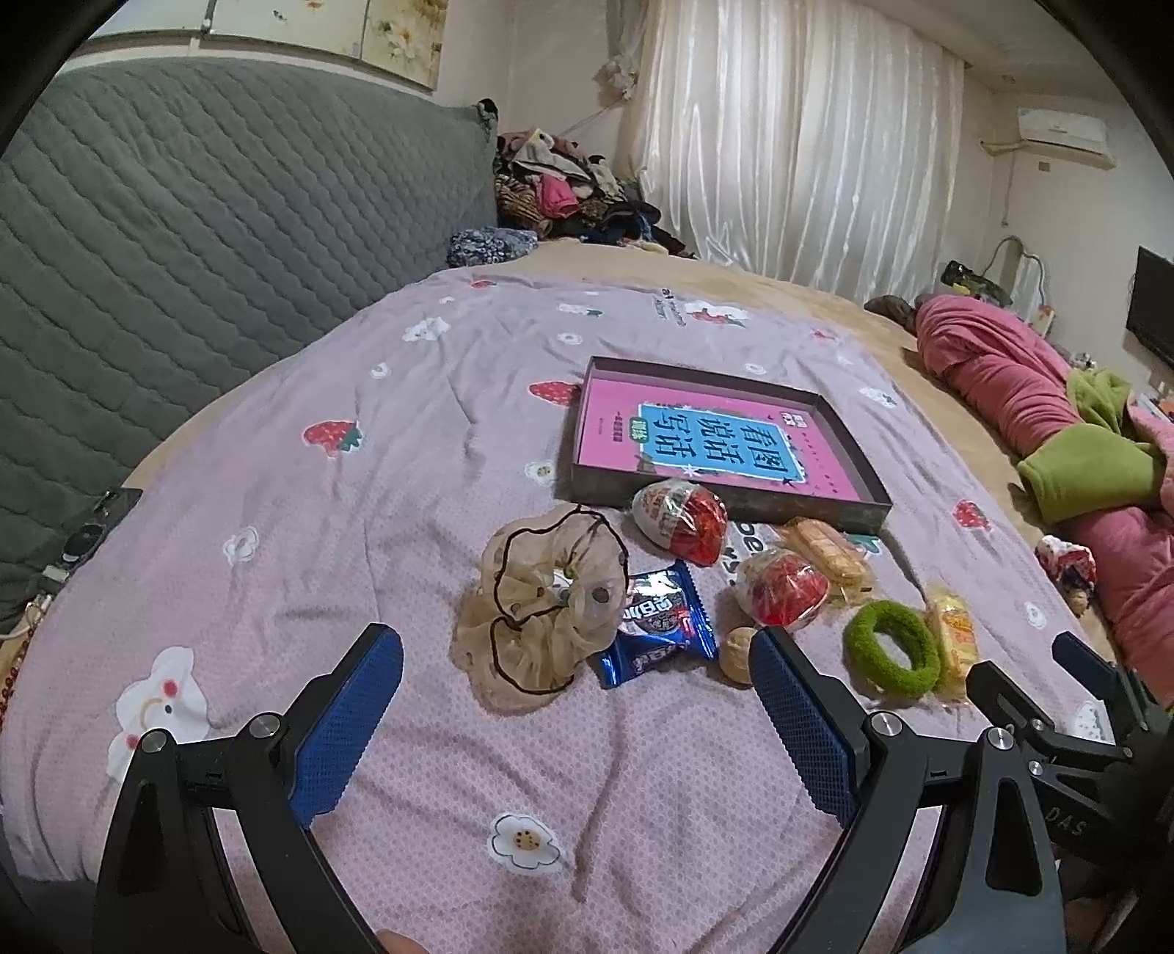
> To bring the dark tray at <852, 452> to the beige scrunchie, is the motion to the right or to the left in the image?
left
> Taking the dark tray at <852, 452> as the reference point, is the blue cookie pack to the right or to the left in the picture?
left
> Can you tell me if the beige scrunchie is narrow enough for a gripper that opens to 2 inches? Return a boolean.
false
